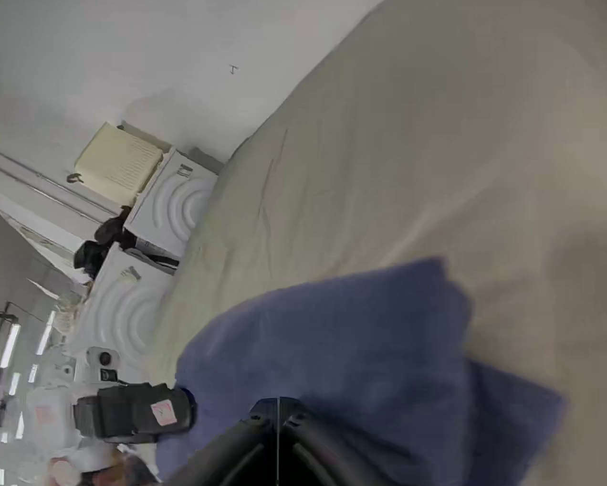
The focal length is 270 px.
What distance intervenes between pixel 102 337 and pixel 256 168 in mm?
995

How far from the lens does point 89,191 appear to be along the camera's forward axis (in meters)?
1.709

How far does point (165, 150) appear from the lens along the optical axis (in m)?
1.568

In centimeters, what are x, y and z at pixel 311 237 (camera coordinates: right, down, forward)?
(0.8, -0.5, 25.1)

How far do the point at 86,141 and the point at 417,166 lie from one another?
7.666ft

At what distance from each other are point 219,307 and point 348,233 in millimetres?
244

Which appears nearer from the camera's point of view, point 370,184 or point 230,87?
point 370,184

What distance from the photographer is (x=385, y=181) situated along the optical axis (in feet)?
0.660

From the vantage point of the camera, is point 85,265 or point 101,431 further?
point 85,265

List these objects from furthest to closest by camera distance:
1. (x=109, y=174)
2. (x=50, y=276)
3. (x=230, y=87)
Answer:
1. (x=50, y=276)
2. (x=109, y=174)
3. (x=230, y=87)

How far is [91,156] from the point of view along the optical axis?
1.200 m

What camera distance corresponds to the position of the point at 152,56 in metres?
0.977

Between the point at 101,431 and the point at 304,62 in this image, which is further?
the point at 304,62

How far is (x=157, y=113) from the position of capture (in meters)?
1.318

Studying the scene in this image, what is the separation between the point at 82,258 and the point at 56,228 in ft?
3.728

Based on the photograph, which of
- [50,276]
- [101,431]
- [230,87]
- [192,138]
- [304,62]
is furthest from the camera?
[50,276]

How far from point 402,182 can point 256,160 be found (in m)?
0.586

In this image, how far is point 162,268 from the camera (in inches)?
47.62

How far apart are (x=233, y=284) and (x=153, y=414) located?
0.218 meters

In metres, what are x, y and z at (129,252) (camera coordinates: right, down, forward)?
(-0.829, 0.022, 1.124)

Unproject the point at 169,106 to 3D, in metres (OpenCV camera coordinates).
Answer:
(-0.707, -0.774, 1.262)

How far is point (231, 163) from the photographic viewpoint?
1.255 metres

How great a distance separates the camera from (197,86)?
1.134m
